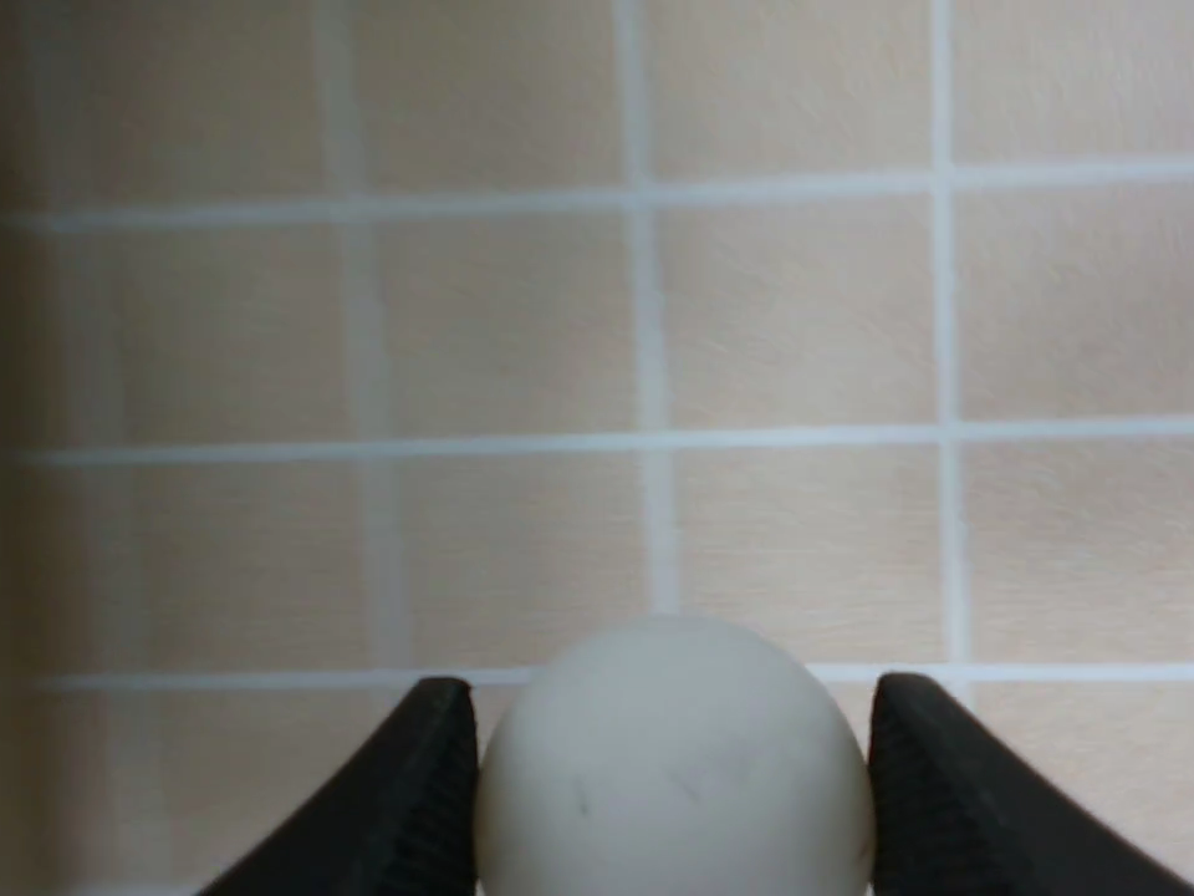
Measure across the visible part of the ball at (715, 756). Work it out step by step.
True span ≈ 3.6 cm
Edges: (485, 756), (861, 756)
Span in pixels = 861 − 485 = 376 px
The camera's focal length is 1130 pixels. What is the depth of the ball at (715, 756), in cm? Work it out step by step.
Depth = focal length × true span / span in pixels = 1130 × 3.6 / 376 = 10.8 cm
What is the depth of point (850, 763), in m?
0.108
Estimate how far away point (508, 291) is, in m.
0.175
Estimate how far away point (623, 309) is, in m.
0.174
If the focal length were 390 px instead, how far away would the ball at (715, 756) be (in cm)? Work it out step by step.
Depth = focal length × true span / span in pixels = 390 × 3.6 / 376 = 3.7 cm
